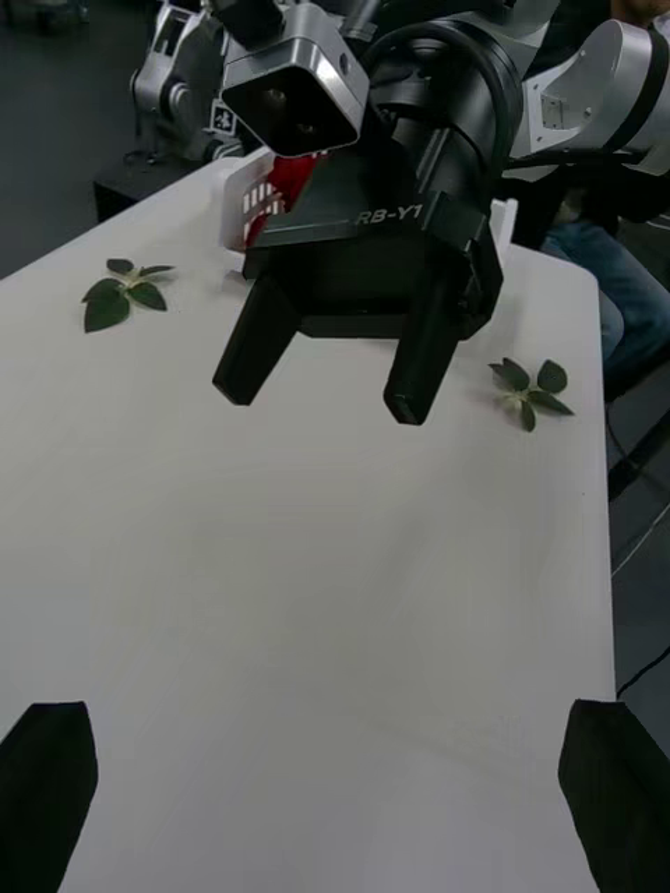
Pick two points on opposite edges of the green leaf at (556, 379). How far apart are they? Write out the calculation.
Real span ≈ 3.7 cm
Opposite edges: (540, 371), (566, 384)
Span in the image = √((566 − 540)² + (384 − 371)²) = 29 px
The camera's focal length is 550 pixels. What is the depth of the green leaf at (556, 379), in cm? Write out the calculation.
Distance = focal length × real span ÷ span in the image = 550 × 3.7 ÷ 29 = 70.2 cm
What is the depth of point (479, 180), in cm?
25.3
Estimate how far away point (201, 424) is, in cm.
53.9
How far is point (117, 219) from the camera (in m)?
0.801
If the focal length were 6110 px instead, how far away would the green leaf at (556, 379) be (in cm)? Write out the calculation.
Distance = focal length × real span ÷ span in the image = 6110 × 3.7 ÷ 29 = 779.6 cm
